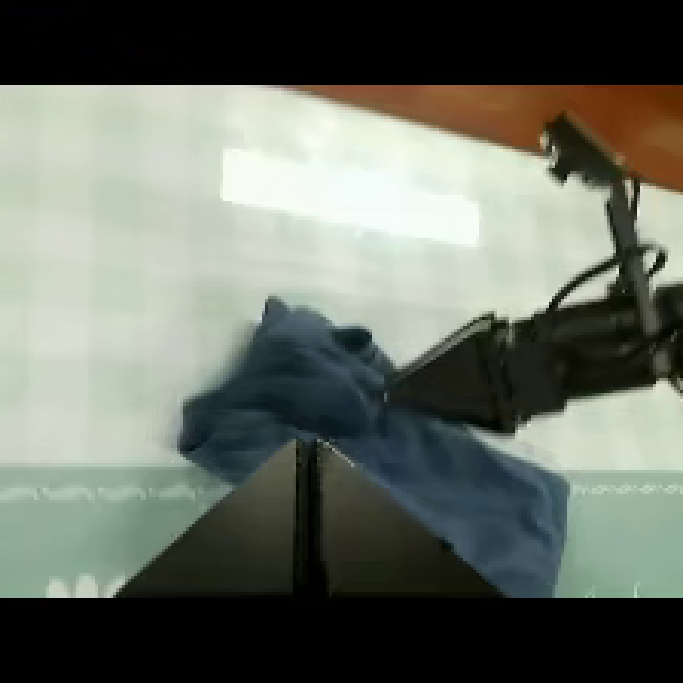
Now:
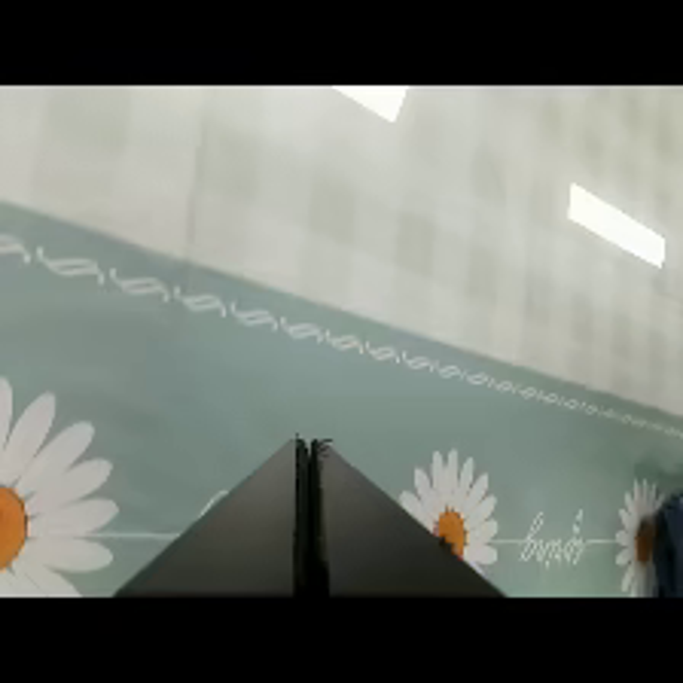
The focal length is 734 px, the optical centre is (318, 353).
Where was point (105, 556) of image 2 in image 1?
out of view
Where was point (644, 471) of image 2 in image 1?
out of view
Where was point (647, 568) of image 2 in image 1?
out of view
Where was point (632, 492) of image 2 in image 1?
out of view
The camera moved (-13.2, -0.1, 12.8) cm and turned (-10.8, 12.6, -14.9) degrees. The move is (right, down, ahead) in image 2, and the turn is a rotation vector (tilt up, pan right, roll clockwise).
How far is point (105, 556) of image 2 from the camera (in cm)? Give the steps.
Same point in image 1: out of view, so can't triangulate
Estimated depth ≈ 33.1 cm
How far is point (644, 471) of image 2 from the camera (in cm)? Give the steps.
Same point in image 1: out of view, so can't triangulate
Estimated depth ≈ 73.4 cm
